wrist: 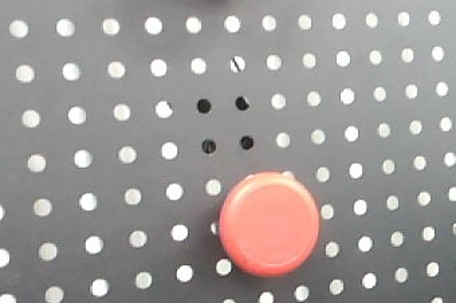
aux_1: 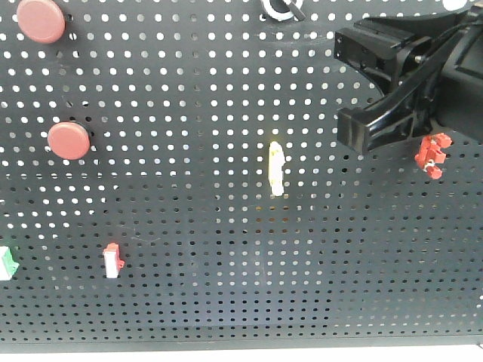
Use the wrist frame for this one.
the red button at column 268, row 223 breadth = 38 millimetres
